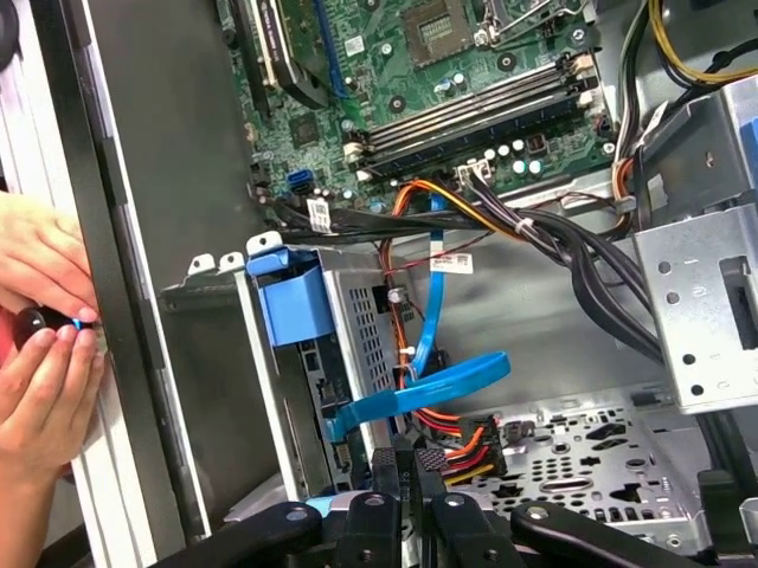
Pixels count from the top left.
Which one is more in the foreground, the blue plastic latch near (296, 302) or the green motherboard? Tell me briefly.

Should be the blue plastic latch.

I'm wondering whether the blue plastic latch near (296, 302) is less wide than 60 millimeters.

Yes.

